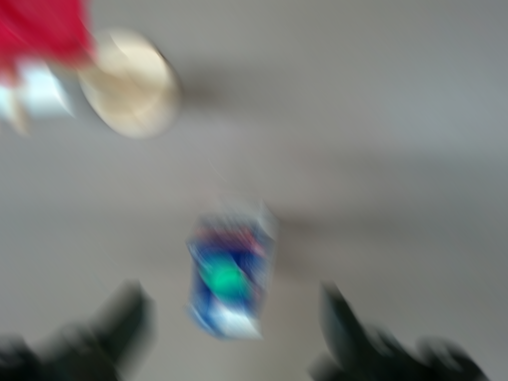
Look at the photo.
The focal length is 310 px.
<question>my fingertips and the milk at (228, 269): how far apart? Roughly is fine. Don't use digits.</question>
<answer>twelve centimetres</answer>
